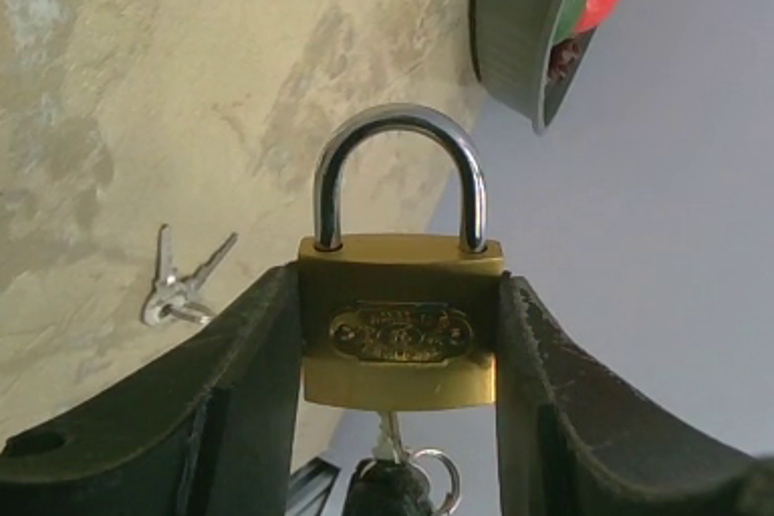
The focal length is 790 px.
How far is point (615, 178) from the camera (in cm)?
72.9
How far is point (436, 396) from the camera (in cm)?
14.7
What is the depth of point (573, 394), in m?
0.089
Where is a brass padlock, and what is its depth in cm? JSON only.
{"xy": [398, 305], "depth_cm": 14.0}
